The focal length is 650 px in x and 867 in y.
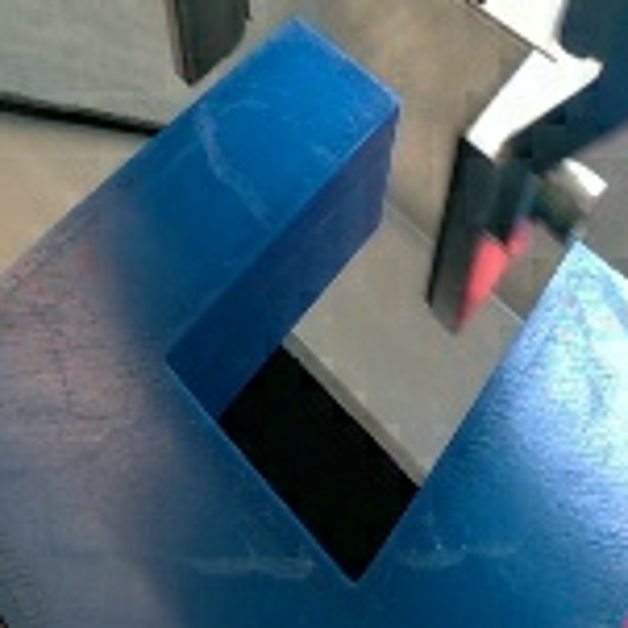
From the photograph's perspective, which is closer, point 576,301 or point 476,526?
point 476,526

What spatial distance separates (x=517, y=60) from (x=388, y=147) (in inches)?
17.00

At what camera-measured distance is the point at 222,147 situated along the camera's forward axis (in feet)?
0.443

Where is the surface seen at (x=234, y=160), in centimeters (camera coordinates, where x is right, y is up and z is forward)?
(-1.6, 2.4, 13.4)

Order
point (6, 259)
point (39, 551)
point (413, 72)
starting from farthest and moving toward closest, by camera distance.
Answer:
point (413, 72), point (6, 259), point (39, 551)

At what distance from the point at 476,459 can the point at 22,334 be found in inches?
3.09

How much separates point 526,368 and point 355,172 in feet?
0.160

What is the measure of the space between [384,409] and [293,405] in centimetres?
14.1

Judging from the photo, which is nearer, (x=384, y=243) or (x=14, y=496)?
(x=14, y=496)

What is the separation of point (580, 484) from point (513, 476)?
1.1cm

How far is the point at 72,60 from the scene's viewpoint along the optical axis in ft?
1.016

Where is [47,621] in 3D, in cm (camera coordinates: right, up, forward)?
(-3.6, -3.2, 8.8)

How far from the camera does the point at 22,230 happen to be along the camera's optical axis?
219 mm

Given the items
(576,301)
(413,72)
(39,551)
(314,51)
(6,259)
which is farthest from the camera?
(413,72)

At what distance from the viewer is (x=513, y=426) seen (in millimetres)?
112

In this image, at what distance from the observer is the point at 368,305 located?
14.10 inches

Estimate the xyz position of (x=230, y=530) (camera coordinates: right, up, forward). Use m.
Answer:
(-0.013, -0.024, 0.098)

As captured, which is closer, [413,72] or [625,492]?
[625,492]

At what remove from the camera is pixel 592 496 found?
107 mm

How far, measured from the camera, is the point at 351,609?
3.70 inches

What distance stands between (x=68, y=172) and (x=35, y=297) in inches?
6.80

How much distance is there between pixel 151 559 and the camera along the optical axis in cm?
9.5

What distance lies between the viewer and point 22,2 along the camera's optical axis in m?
0.288
